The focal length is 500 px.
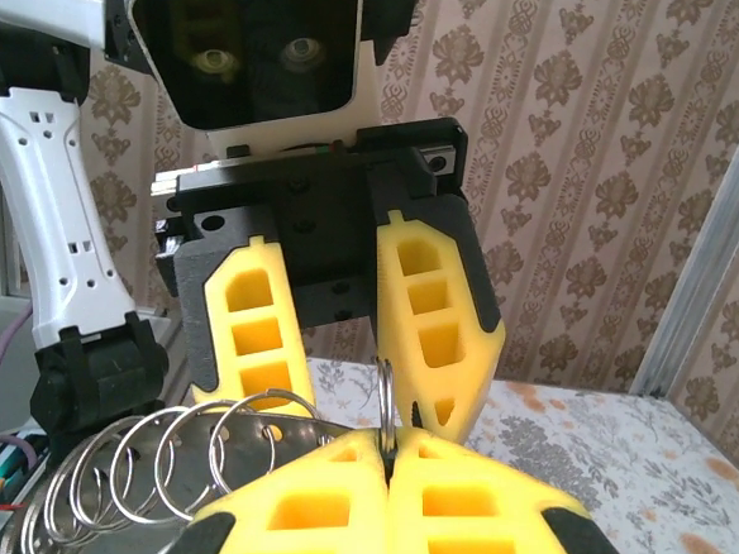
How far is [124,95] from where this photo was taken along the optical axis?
617 mm

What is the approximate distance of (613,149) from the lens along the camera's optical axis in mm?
690

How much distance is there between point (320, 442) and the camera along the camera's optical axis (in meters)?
0.107

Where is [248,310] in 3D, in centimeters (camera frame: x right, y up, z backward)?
(-2.9, -0.8, -12.2)

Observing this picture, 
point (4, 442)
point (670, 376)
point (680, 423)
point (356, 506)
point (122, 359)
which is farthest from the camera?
point (670, 376)

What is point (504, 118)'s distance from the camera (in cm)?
66.4

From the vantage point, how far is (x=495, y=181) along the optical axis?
2.287 feet

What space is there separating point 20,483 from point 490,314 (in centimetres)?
48.4

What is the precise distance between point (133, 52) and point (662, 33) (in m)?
0.680

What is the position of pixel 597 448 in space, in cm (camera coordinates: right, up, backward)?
(28.9, -21.7, -61.8)

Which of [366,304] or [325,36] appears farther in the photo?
[366,304]

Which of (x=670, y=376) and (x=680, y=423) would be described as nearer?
(x=680, y=423)

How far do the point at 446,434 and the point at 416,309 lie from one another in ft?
0.108

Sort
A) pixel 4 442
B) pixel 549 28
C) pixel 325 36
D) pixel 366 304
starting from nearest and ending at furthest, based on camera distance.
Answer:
pixel 325 36 → pixel 366 304 → pixel 4 442 → pixel 549 28

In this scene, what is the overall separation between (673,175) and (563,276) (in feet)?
0.706

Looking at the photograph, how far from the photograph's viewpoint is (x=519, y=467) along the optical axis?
56.0cm

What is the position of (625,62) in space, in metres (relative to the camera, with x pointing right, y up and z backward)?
(0.345, 0.288, -0.645)

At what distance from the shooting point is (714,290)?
74.9 cm

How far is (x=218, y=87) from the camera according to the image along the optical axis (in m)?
0.111

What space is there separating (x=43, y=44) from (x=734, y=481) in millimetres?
855

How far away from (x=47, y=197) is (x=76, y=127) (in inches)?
2.54

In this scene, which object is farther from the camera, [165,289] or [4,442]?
[165,289]

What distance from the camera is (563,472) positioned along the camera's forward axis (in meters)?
0.564
